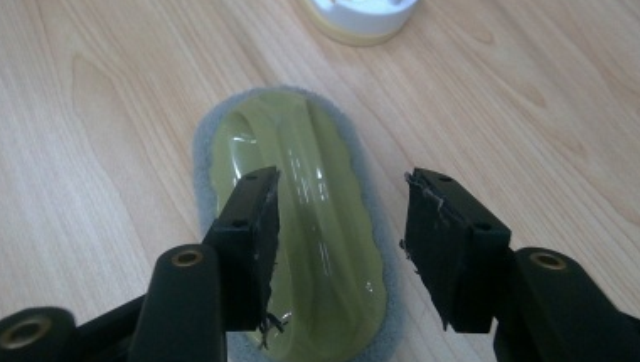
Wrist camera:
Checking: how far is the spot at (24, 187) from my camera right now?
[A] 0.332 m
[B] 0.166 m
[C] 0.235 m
B
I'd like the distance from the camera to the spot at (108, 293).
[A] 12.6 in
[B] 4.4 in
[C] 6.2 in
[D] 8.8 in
C
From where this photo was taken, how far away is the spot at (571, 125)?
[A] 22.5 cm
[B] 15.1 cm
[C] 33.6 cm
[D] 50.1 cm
A
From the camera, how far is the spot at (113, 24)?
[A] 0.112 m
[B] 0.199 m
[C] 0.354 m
B
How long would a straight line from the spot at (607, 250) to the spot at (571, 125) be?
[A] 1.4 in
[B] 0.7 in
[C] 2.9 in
C
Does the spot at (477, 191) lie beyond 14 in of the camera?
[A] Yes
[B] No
B
